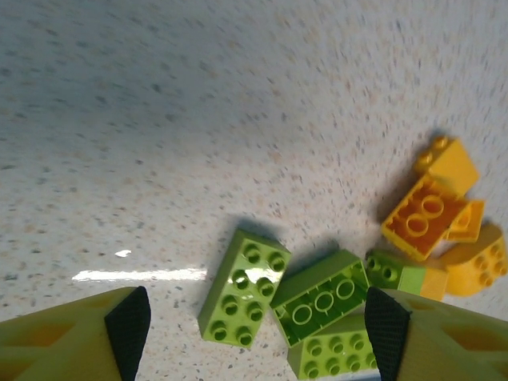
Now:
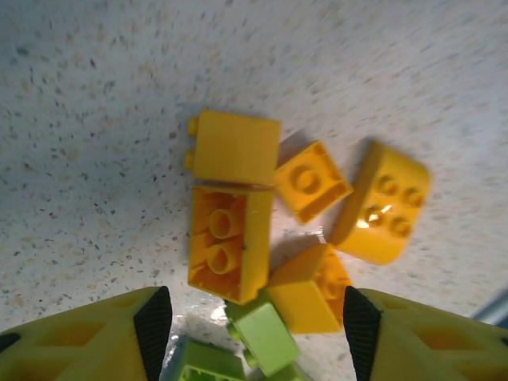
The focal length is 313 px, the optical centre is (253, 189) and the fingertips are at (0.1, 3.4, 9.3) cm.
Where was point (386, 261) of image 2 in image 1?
[463, 294]
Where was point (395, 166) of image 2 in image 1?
[504, 244]
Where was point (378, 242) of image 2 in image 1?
[469, 279]
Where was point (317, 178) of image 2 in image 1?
[466, 219]
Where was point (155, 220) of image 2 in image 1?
[376, 174]
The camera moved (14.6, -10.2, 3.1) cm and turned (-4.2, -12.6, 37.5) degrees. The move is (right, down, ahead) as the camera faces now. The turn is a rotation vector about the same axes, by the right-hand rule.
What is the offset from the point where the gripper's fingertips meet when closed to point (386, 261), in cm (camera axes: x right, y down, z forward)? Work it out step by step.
Match in image 1: (463, 294)
Lens distortion: small
Corrected for the turn = (463, 294) rotated by (4.2, 12.6, -37.5) degrees = (596, 86)
Disparity in x = 596 − 386 = 210 px
Pixels from centre = 596 − 253 = 343 px
Depth = (focal length × move right − pixels from centre × move ahead) ÷ disparity = (313 × 14.6 − 343 × 3.1) ÷ 210 = (4569.8 − 1063.3) ÷ 210 = 3506.5 ÷ 210 = 16.7 cm
Right of the camera = (x − centre x) × depth ÷ focal length = (386 − 253) × 16.7 ÷ 313 = 7.1 cm
Down from the camera = (y − centre y) × depth ÷ focal length = (261 − 189) × 16.7 ÷ 313 = 3.8 cm
From the fingertips = (right, down, depth) − fingertips = (7.1, 3.8, 16.7) − (0.1, 3.4, 9.3) = (7.0, 0.4, 7.4) cm
Is that point where the fingertips would close? no
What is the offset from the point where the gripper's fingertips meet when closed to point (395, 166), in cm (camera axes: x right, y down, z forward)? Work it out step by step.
Match in image 1: (504, 244)
Lens distortion: small
Corrected for the turn = (504, 244) rotated by (4.2, 12.6, -37.5) degrees = (610, 1)
Disparity in x = 610 − 395 = 215 px
Pixels from centre = 610 − 253 = 357 px
Depth = (focal length × move right − pixels from centre × move ahead) ÷ disparity = (313 × 14.6 − 357 × 3.1) ÷ 215 = (4569.8 − 1106.7) ÷ 215 = 3463.1 ÷ 215 = 16.1 cm
Right of the camera = (x − centre x) × depth ÷ focal length = (395 − 253) × 16.1 ÷ 313 = 7.3 cm
Down from the camera = (y − centre y) × depth ÷ focal length = (166 − 189) × 16.1 ÷ 313 = -1.2 cm
From the fingertips = (right, down, depth) − fingertips = (7.3, -1.2, 16.1) − (0.1, 3.4, 9.3) = (7.2, -4.6, 6.8) cm
Is that point where the fingertips would close? no
